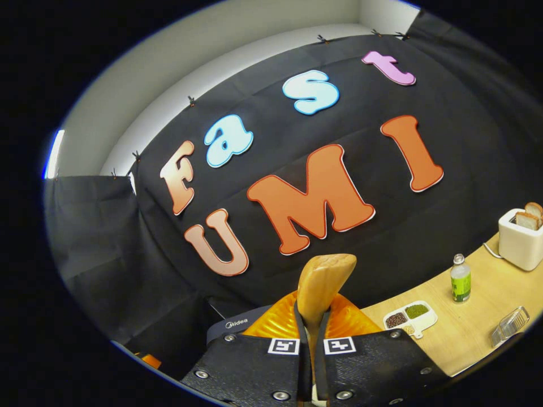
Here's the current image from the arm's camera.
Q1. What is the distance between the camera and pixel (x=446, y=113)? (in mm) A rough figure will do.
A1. around 368 mm

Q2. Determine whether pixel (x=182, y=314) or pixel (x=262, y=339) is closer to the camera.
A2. pixel (x=262, y=339)

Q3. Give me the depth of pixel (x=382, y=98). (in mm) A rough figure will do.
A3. around 469 mm

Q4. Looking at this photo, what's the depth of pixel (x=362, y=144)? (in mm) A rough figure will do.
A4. around 520 mm

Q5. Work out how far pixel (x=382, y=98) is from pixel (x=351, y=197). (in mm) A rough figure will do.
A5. around 459 mm

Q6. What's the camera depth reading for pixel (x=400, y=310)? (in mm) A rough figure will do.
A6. around 408 mm

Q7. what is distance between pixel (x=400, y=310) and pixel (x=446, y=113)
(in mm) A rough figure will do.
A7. around 902 mm

